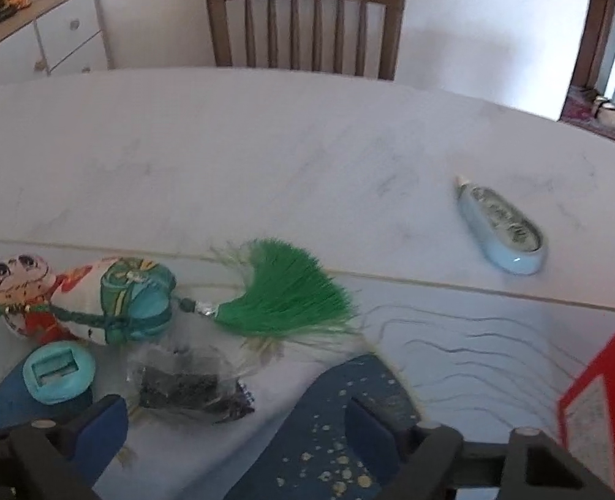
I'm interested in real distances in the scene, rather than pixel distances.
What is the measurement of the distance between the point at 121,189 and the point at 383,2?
2.779 ft

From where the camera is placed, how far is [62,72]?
90.1cm

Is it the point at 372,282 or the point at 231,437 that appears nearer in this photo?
the point at 231,437

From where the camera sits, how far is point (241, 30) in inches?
40.05

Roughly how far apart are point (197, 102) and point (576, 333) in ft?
1.290

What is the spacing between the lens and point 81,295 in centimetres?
19.8

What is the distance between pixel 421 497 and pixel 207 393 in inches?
5.18

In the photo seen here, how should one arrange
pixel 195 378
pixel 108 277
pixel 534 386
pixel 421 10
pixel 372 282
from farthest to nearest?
pixel 421 10 → pixel 372 282 → pixel 534 386 → pixel 108 277 → pixel 195 378

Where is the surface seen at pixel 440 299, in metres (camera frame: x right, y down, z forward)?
(0.082, 0.029, 0.272)

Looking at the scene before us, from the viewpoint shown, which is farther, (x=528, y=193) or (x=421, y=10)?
(x=421, y=10)

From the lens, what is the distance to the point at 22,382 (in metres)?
0.212

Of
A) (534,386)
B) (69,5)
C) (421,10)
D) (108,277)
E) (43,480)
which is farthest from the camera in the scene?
(421,10)

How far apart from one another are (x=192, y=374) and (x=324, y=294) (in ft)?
0.358

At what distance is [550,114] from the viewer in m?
1.159

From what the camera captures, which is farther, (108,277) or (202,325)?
(202,325)

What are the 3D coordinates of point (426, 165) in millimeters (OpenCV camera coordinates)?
(101, -72, 373)

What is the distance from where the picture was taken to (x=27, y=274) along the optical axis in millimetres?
232

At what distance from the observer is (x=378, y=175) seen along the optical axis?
0.358m

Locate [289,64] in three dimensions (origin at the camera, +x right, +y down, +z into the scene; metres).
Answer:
(-0.033, -0.470, 1.087)

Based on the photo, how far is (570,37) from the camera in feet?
3.252

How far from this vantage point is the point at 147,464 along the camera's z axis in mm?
189

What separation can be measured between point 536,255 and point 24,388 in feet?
1.085

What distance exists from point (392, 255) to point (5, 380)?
0.827ft
